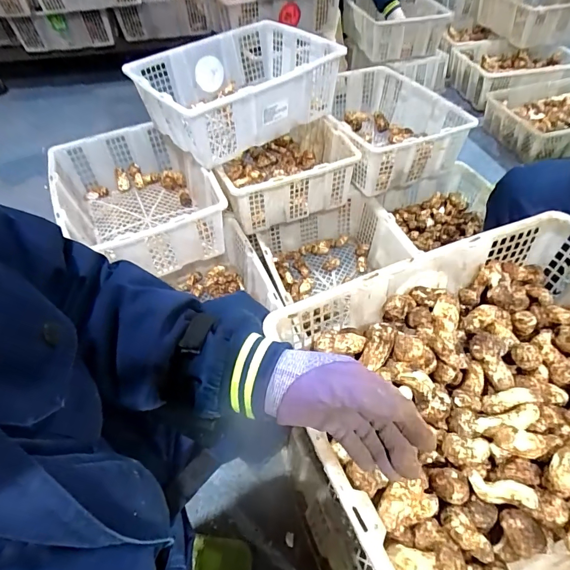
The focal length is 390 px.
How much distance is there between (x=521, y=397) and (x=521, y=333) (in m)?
0.12

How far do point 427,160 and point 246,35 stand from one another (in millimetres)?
604

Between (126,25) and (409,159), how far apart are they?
1.37 metres

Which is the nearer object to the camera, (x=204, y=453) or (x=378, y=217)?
(x=204, y=453)

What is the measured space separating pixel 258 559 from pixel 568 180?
0.84m

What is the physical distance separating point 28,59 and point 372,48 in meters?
1.54

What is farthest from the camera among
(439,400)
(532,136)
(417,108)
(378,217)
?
(532,136)

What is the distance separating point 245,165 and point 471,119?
62.1 cm

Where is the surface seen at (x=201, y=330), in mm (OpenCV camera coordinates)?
(-71, 39, 335)

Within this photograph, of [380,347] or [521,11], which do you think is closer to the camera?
[380,347]

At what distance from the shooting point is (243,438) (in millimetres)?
525

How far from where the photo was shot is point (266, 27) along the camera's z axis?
3.475 feet

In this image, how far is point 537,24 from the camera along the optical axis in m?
1.61

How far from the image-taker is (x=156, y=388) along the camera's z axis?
1.087ft

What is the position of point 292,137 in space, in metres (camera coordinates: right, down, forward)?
(0.022, -0.453, 1.215)

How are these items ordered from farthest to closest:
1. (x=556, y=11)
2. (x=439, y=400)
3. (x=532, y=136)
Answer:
(x=556, y=11) > (x=532, y=136) > (x=439, y=400)

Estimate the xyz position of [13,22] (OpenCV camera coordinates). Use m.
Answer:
(-1.101, -1.065, 1.599)

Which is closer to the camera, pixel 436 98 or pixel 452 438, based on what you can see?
pixel 452 438

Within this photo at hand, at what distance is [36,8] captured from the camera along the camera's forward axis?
4.987ft

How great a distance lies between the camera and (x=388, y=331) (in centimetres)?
47.3

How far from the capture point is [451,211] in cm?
119.9

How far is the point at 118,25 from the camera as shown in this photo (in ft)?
5.36

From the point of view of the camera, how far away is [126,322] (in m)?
0.32
